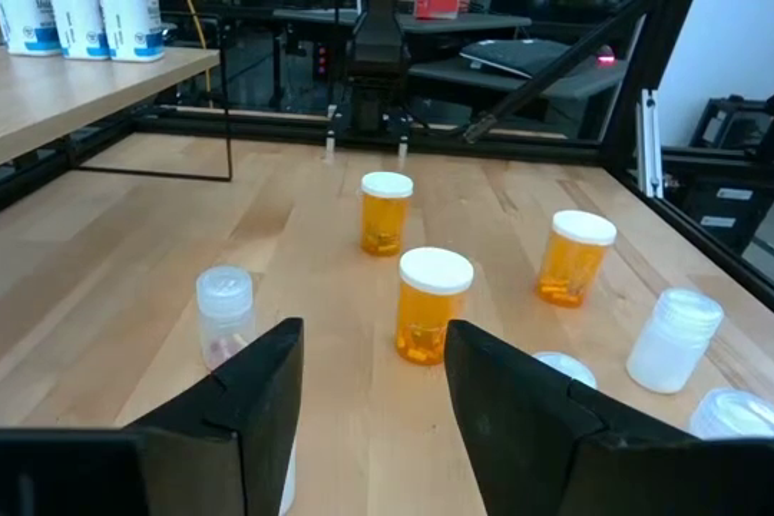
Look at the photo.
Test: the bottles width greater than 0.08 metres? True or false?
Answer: False
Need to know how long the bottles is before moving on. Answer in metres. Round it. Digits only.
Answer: 0.08
